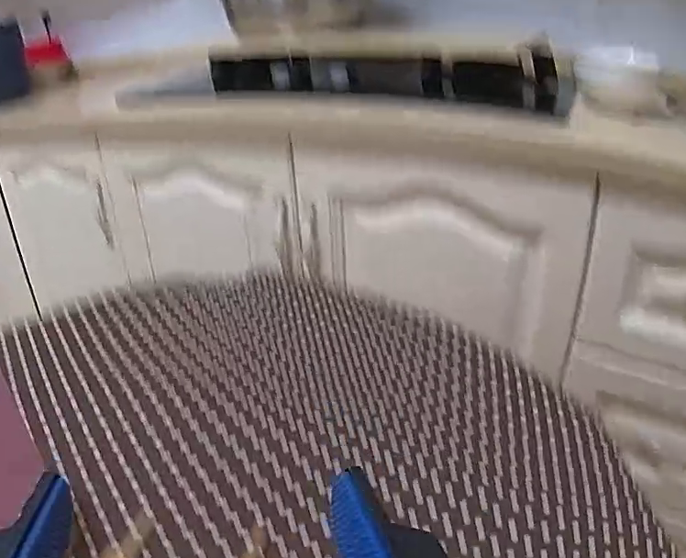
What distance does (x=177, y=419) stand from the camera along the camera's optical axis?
1.082 ft

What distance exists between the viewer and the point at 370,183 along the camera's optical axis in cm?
72.8

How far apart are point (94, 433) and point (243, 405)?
95 millimetres

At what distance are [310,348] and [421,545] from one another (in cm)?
30.6

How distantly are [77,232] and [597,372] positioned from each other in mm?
967

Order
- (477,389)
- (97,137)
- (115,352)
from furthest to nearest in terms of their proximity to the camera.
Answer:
(97,137), (115,352), (477,389)

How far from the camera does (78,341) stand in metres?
0.407

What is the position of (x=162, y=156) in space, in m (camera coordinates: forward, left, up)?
(0.866, 0.281, 0.201)

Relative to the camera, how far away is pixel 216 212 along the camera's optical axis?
2.850ft

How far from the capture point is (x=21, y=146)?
3.361 ft

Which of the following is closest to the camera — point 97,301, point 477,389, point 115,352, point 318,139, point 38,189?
point 477,389

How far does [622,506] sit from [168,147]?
79.8 centimetres

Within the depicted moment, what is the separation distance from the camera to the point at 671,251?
0.576m

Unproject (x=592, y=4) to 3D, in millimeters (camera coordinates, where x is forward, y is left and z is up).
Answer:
(945, -520, 535)

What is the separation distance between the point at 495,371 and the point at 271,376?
15.1 centimetres

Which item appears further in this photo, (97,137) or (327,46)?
(97,137)

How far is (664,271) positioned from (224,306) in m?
0.500

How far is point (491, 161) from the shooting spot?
0.641 metres

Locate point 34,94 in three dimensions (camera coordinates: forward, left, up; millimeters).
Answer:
(1317, 800, 525)

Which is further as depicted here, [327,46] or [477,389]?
[327,46]

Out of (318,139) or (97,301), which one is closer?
(97,301)

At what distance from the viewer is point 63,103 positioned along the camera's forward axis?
1073 millimetres

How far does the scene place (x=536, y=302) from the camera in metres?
0.687
